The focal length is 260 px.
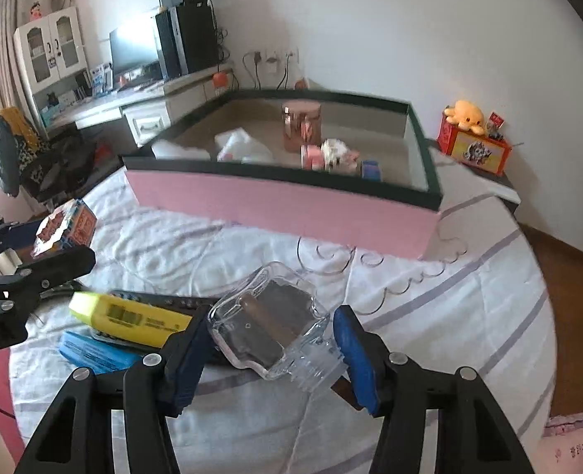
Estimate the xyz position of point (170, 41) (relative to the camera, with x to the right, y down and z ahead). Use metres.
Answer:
(-0.511, -0.876, 0.787)

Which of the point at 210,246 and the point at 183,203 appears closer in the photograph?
the point at 210,246

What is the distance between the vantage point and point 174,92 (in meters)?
0.83

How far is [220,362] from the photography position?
0.12 m

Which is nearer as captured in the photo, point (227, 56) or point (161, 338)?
point (161, 338)

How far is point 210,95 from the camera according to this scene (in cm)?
102.8

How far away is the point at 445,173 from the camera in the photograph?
0.26m

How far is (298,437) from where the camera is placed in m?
0.10

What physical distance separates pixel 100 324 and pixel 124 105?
1.18 m

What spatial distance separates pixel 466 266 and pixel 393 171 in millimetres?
132

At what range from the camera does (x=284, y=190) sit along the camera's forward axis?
0.17 metres

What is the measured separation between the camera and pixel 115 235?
0.674 feet

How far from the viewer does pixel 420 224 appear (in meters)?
0.15

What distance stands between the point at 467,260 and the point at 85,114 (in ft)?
5.37

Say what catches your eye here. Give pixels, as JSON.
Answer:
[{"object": "clear jar", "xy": [274, 327]}]

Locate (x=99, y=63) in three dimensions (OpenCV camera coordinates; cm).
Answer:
(-149.0, -142.8, 123.7)

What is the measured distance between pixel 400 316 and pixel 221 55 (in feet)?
4.72

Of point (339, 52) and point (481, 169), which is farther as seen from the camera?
point (339, 52)
